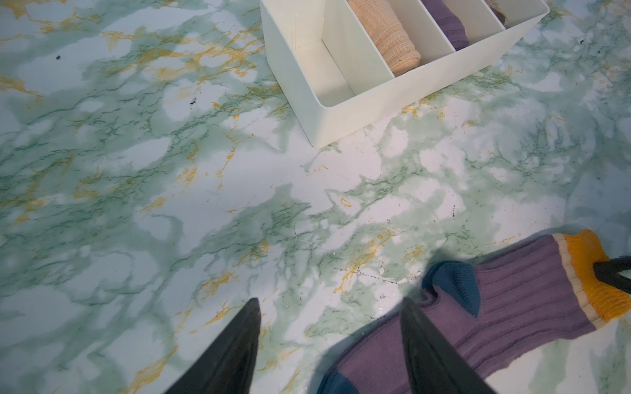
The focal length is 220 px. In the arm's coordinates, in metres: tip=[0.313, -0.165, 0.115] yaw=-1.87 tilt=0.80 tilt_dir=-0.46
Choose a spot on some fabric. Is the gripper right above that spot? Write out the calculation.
Fabric: pixel (395, 52)
Going straight down, the gripper lands at: (306, 284)
Offset right in the picture ≈ 0.071 m
Offset up in the picture ≈ 0.187 m
Picture right, in the arm's axes = (cos(yaw), sin(yaw)) = (cos(-1.87), sin(-1.87)) = (-0.295, -0.956)
Picture up, in the arm's axes = (-sin(yaw), cos(yaw)) = (0.956, -0.295)
Move = offset right × picture right + offset up × picture up = 0.071 × (-0.295, -0.956) + 0.187 × (0.956, -0.295) = (0.158, -0.123) m
Goal = tip + move = (0.313, -0.165) + (0.158, -0.123) = (0.471, -0.288) m
Length of the move = √(0.158² + (-0.123)²) = 0.200 m
Lined up (within 0.02 m)? 0.200 ≥ 0.02, so no
